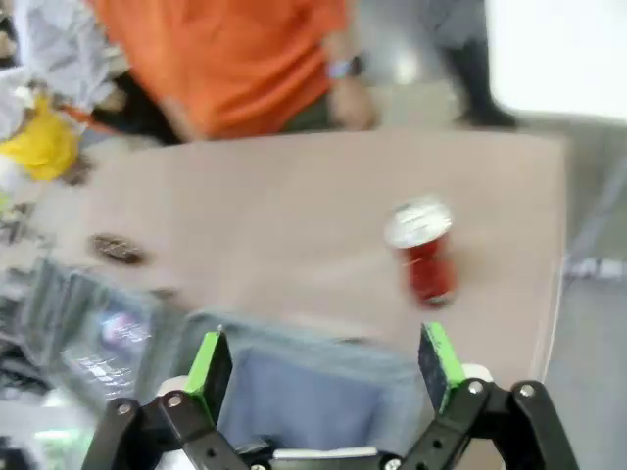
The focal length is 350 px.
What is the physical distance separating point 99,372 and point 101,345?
5.5cm

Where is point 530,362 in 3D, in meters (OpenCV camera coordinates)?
(0.217, 0.122, 0.296)

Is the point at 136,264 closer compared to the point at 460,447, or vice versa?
the point at 460,447

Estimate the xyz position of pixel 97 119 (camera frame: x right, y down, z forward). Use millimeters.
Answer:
(-820, -460, 1112)

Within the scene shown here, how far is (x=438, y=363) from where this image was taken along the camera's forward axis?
111 millimetres

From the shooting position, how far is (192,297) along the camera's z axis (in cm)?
53.3

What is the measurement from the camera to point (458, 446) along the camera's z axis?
73mm

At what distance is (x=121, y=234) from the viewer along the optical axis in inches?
28.21

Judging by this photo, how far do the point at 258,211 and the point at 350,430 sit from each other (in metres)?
0.347

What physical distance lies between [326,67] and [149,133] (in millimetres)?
905

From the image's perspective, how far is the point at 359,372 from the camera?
0.359m

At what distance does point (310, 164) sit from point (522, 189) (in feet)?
1.022

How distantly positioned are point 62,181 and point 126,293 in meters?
2.169

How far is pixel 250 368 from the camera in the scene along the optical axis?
0.424m

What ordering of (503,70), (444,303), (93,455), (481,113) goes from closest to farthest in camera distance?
(93,455), (444,303), (503,70), (481,113)

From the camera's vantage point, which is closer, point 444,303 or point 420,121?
point 444,303

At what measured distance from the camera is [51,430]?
67.4cm

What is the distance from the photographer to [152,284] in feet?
1.947

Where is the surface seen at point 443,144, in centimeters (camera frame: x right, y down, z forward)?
(17.4, -13.1, 44.7)

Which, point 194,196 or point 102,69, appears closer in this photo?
point 194,196

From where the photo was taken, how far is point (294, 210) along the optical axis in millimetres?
514

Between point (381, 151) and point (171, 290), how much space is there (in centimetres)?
40.3

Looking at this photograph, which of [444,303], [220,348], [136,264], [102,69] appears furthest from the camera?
[102,69]
